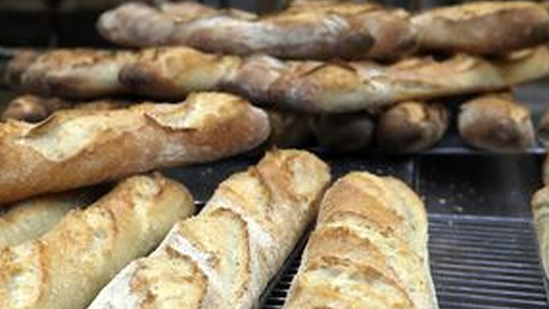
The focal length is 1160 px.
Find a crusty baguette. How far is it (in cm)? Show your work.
Location: (286, 75)
Edges: (25, 75), (544, 75)
Size in pixels = 544 - 25 = 519 px
Real size ≈ 52.0 cm
Depth = focal length · real size / size in pixels = 1160 · 52.0 / 519 = 116.2 cm
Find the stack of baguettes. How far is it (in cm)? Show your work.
Location: (315, 70)
Edges: (16, 62), (546, 73)
Size in pixels = √((546 - 16)² + (73 - 62)²) = 530 px
Real size ≈ 55.1 cm
Depth = focal length · real size / size in pixels = 1160 · 55.1 / 530 = 120.6 cm
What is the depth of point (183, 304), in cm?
77.3
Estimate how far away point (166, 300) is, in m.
0.777
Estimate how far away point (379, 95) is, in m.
1.141
